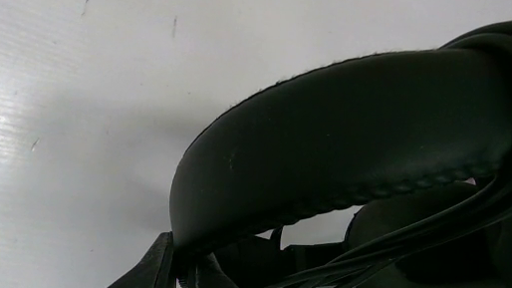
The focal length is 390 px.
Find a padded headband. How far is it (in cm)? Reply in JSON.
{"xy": [383, 126], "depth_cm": 8.3}
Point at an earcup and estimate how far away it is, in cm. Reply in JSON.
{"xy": [453, 283], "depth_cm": 18.0}
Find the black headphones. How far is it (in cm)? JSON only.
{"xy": [402, 134], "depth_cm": 8.1}
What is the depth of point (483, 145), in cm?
7.9
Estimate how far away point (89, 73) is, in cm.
27.5
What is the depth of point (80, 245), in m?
0.293
